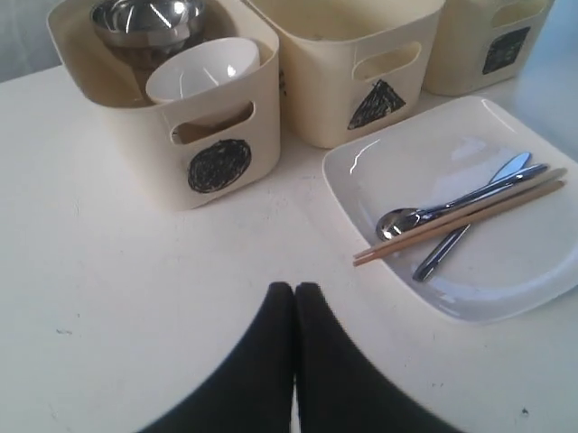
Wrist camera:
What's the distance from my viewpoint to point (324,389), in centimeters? roughly 7.0cm
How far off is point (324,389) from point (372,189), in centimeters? roughly 39.9cm
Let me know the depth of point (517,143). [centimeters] roughly 48.8cm
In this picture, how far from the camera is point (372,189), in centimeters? roughly 45.8cm
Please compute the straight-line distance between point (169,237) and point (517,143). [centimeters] roughly 38.2cm
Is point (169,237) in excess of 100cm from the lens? nope
